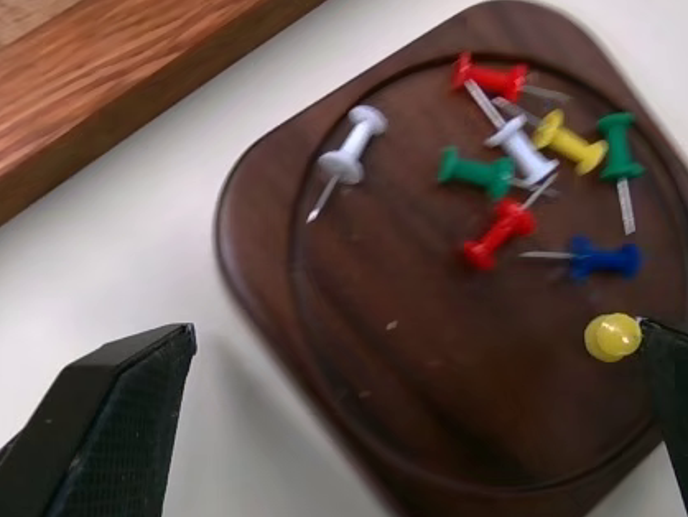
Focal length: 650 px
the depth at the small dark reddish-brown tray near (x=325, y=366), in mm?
Roughly 113 mm.
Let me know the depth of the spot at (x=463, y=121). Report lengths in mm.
Estimated at 128 mm.
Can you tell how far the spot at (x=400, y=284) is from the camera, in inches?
It's roughly 4.7 in from the lens.
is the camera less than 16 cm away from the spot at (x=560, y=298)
Yep.
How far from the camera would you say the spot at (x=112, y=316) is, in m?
About 0.115 m.
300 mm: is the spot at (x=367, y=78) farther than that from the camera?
Nope.
